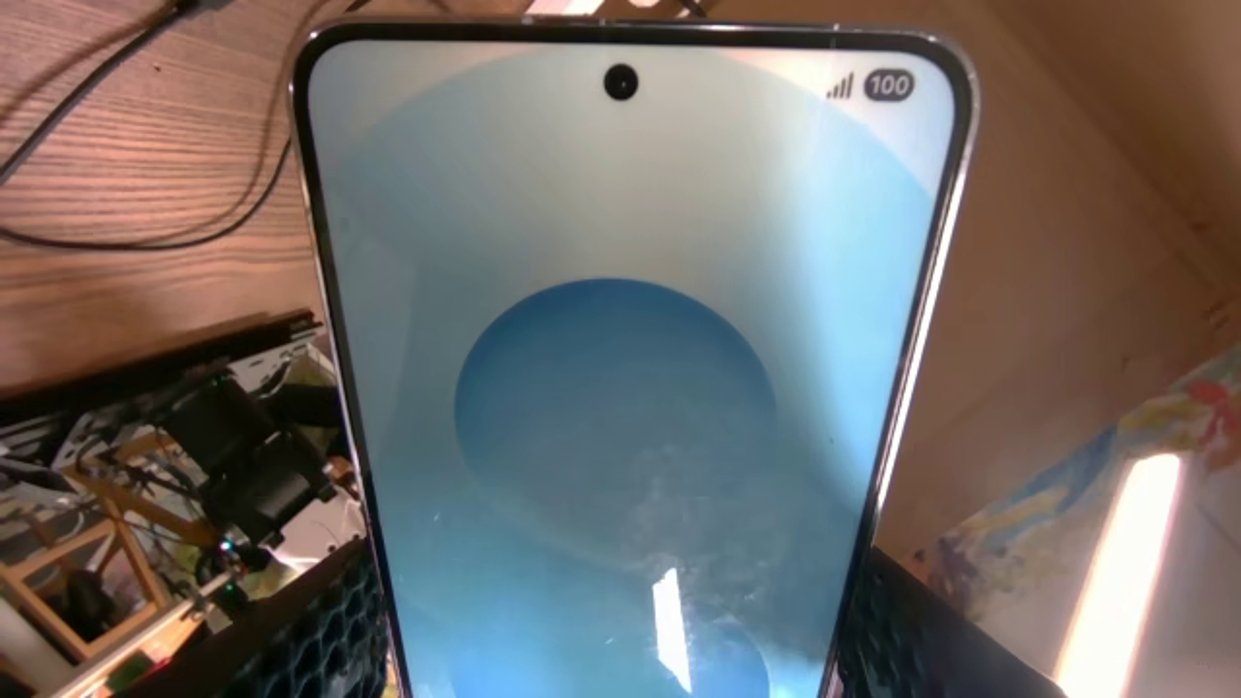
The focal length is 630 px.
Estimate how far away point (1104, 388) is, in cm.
81.9
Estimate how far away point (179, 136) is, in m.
0.314
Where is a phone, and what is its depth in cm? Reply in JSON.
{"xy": [631, 204], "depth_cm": 6.9}
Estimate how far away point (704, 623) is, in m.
0.093
